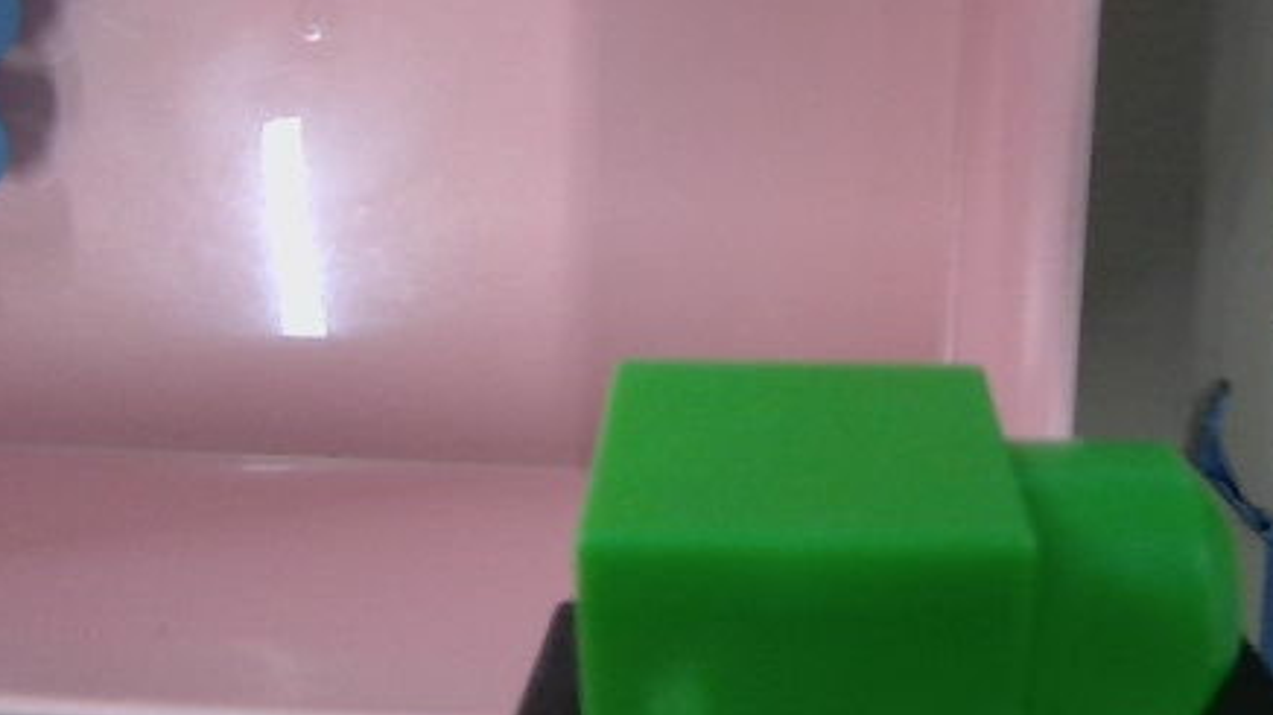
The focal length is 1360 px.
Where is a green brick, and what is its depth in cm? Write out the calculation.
Position in the image: (810, 555)
Edge pixels: (579, 621), (1029, 621)
Apparent size = 1029 − 579 = 450 px
Real size ≈ 3.8 cm
Distance from the camera = focal length × real size ÷ apparent size = 1360 × 3.8 ÷ 450 = 11.5 cm
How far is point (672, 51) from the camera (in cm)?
32.2
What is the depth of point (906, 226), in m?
0.328
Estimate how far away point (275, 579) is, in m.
0.282
